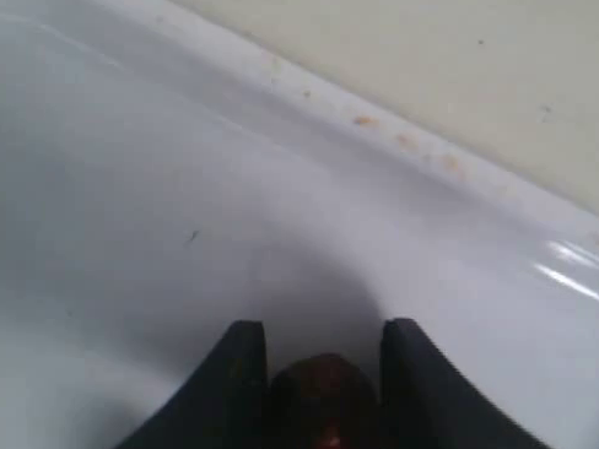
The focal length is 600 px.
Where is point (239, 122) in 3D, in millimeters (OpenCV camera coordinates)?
(-13, -22, 128)

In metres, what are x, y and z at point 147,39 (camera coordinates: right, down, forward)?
(-0.032, -0.039, 0.126)

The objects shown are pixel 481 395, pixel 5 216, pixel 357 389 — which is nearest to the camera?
pixel 481 395

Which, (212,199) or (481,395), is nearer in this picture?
(481,395)

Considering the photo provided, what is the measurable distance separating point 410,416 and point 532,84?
72 mm

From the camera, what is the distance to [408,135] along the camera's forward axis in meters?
0.120

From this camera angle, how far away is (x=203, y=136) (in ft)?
0.426

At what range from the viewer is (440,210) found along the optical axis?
12.4 cm

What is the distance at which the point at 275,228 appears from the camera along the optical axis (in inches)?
5.10

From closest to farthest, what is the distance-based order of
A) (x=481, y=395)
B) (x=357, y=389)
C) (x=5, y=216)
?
1. (x=481, y=395)
2. (x=357, y=389)
3. (x=5, y=216)

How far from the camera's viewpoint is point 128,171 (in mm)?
132

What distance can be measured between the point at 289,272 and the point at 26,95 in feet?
0.227

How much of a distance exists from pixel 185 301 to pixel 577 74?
9.5 centimetres

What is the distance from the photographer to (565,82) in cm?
12.2

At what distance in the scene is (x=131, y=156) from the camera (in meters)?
0.132

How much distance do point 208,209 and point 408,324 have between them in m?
0.049

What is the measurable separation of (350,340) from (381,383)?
0.013 meters

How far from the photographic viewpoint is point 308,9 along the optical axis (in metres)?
0.127

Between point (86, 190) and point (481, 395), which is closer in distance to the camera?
point (481, 395)

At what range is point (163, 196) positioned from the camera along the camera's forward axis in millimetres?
132

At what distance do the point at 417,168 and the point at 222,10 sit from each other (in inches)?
2.12

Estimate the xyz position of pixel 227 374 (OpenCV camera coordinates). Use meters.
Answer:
(-0.011, 0.023, 0.095)

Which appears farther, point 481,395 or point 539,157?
point 539,157
